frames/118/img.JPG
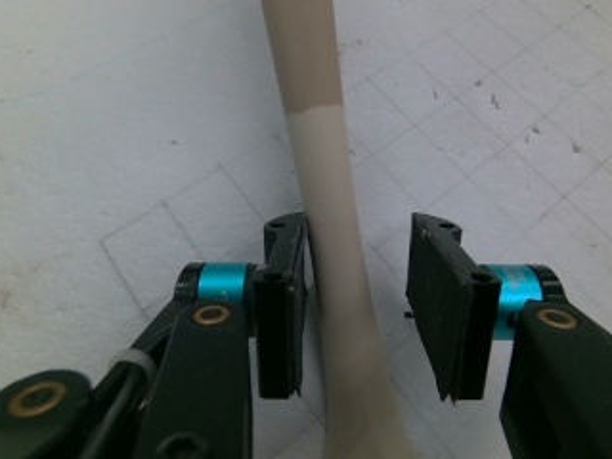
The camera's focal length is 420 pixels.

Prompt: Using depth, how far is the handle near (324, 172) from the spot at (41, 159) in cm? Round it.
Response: 9

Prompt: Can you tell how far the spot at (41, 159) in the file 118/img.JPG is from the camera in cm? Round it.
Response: 12

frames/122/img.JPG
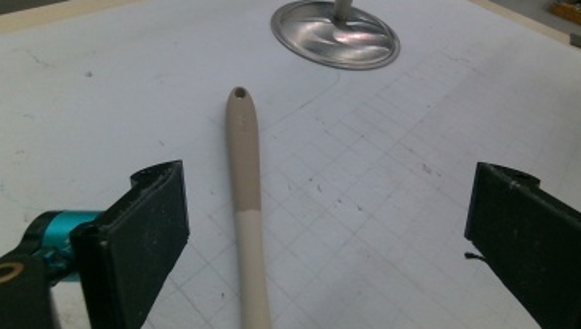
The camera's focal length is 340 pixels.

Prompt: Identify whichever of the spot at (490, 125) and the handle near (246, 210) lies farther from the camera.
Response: spot at (490, 125)

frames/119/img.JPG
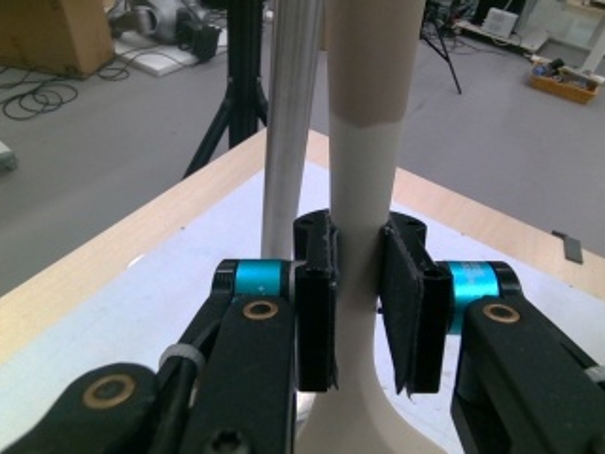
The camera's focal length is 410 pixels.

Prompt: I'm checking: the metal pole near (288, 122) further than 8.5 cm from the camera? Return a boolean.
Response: True

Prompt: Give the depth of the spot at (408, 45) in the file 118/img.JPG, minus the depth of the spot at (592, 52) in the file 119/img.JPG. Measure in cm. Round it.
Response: -255

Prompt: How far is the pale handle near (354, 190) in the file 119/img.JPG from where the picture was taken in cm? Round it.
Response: 9

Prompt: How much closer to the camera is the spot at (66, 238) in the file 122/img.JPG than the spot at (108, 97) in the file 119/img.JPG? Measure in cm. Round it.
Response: 176

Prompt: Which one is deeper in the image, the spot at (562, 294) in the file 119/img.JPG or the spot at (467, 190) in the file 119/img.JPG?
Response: spot at (467, 190) in the file 119/img.JPG

